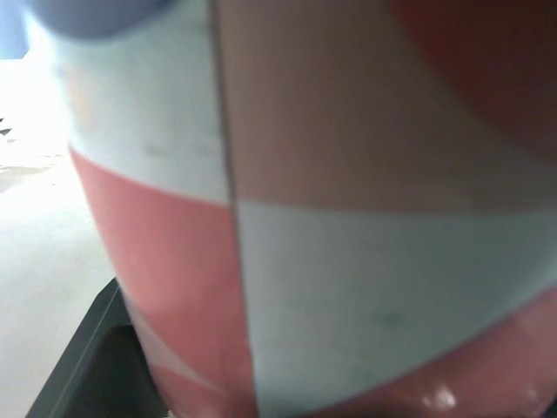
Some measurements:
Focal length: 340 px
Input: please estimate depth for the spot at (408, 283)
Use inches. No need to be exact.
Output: 2 in
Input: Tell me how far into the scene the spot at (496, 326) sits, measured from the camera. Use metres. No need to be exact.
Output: 0.05 m
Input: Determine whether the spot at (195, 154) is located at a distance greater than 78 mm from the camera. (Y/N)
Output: N
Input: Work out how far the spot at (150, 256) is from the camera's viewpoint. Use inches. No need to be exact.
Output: 2 in
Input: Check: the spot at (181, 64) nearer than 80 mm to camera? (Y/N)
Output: Y
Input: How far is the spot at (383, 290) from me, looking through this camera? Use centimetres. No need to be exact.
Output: 5 cm
